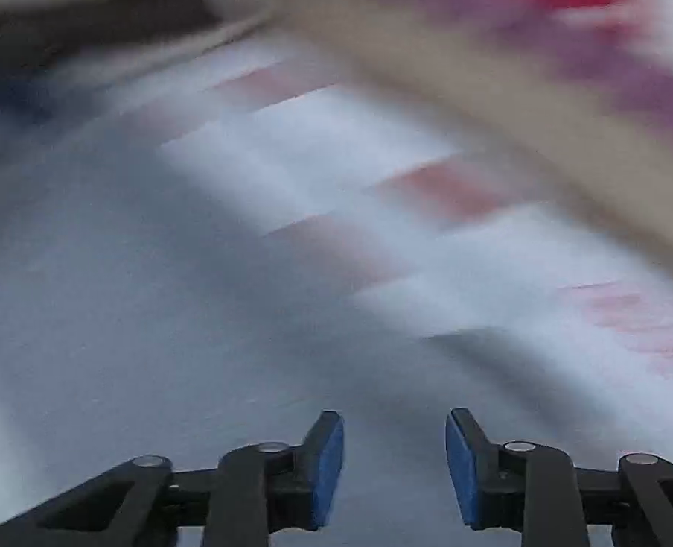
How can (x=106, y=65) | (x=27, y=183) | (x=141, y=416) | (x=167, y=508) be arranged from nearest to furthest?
(x=167, y=508) → (x=141, y=416) → (x=27, y=183) → (x=106, y=65)

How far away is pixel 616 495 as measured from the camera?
0.078 metres

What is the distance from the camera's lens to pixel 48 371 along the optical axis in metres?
0.242

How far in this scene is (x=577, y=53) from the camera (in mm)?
340

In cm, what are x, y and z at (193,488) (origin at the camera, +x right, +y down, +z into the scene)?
(-2.4, 3.5, 8.5)

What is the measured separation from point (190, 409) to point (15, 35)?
1.158 ft

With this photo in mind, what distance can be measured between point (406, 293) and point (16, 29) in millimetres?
378

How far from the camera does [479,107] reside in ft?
1.387

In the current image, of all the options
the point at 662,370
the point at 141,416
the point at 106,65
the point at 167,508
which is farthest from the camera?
the point at 106,65

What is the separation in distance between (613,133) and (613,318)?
0.447 feet

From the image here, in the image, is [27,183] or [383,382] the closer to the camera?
[383,382]

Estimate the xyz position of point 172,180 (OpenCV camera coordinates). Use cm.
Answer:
(-11.3, -6.4, 36.7)

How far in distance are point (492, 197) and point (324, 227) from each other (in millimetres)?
130

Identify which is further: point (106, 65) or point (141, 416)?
point (106, 65)

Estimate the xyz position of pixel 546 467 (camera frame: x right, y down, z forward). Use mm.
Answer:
(35, 32, 84)

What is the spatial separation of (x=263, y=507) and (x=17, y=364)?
22.4 centimetres

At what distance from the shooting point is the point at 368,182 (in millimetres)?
387

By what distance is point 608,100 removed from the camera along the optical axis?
0.340 m

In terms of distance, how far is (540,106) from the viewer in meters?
0.382

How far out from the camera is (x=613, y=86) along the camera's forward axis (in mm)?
331

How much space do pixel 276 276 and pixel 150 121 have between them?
210 millimetres

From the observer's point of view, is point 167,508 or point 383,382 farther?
point 383,382

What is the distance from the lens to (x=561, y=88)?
362 millimetres
